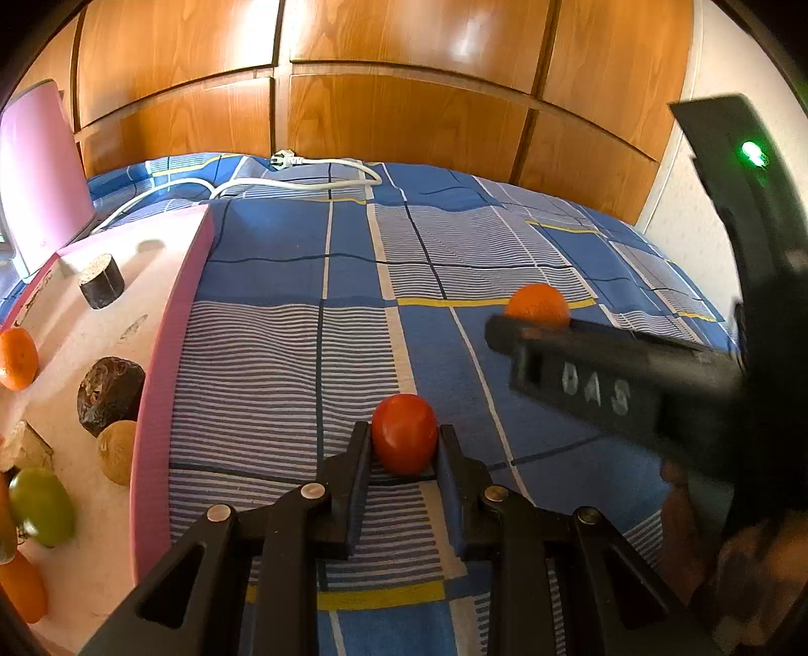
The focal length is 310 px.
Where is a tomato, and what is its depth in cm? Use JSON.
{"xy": [404, 434], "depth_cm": 10.4}
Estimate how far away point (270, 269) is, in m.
0.189
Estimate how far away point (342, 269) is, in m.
0.199
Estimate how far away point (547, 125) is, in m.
0.364
